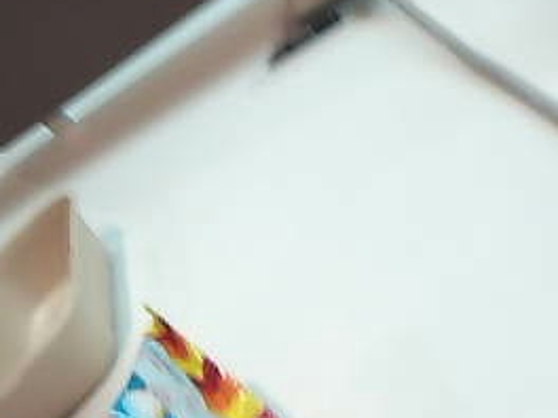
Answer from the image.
Operator: From this vantage point, how far off is the point at x=406, y=60?
(A) 31.7 centimeters
(B) 92.4 centimeters
(C) 54.1 centimeters
Robot: (C) 54.1 centimeters
Operator: Estimate the camera's range to the point at x=404, y=387.
(A) 71.9 centimeters
(B) 36.5 centimeters
(C) 9.4 centimeters
(D) 18.6 centimeters
Robot: (B) 36.5 centimeters
Operator: Depth-wise, how much farther is the point at x=87, y=121 than the point at x=512, y=260?
(A) 26.1 centimeters
(B) 54.2 centimeters
Robot: (B) 54.2 centimeters
Operator: distance from camera to the point at x=26, y=330?
(A) 29.8 centimeters
(B) 64.6 centimeters
(C) 43.8 centimeters
(D) 20.2 centimeters
Robot: (B) 64.6 centimeters
Operator: Does the camera see the point at x=485, y=199 at a greater distance than the point at x=159, y=68?
(A) Yes
(B) No
Robot: (B) No
Operator: The point at x=512, y=260 and the point at x=26, y=330: distance?
(A) 75.2 centimeters
(B) 38.4 centimeters
Robot: (B) 38.4 centimeters
